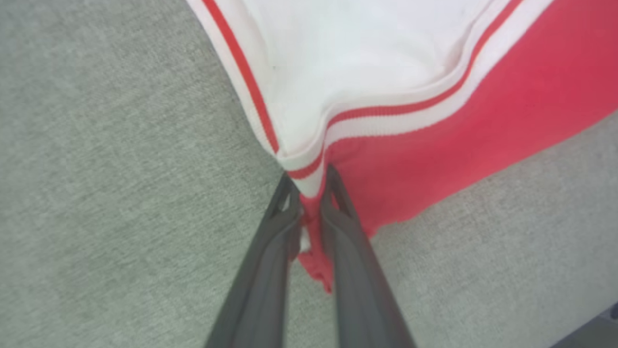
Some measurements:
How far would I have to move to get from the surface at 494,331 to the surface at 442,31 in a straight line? 0.149 m
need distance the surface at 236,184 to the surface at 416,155 0.072 m
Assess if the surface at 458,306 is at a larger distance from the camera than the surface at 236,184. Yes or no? Yes
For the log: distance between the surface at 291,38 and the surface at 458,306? 0.142 m
